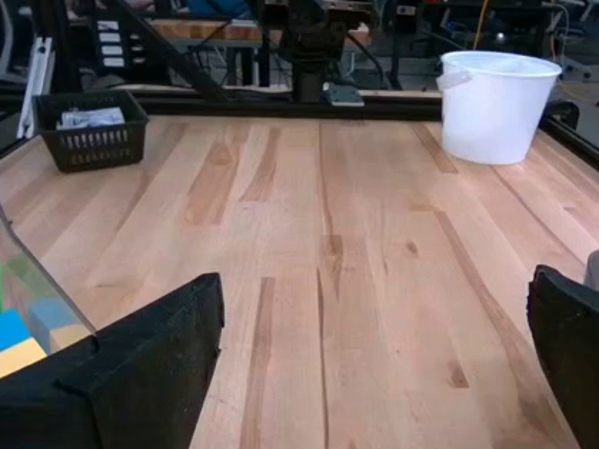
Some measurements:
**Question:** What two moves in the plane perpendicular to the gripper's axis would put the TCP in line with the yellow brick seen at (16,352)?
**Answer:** 179 mm to the left / 95 mm down.

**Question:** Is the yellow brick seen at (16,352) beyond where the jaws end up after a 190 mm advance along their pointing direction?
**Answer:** No.

